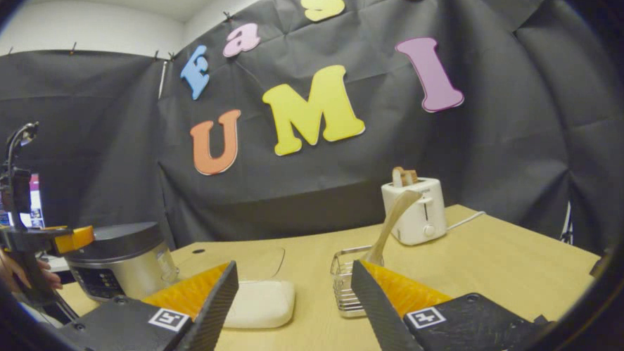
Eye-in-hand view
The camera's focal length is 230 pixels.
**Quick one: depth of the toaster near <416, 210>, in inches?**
Around 20.1 in.

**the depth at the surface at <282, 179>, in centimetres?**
88.0 cm.

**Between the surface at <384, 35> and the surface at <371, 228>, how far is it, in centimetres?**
Somewhere around 81.2 cm.

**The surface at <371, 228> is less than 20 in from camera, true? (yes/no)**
No.

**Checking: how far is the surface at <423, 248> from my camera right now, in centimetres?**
Depth: 49.9 cm.

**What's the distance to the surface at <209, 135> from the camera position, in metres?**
Close to 1.029 m.

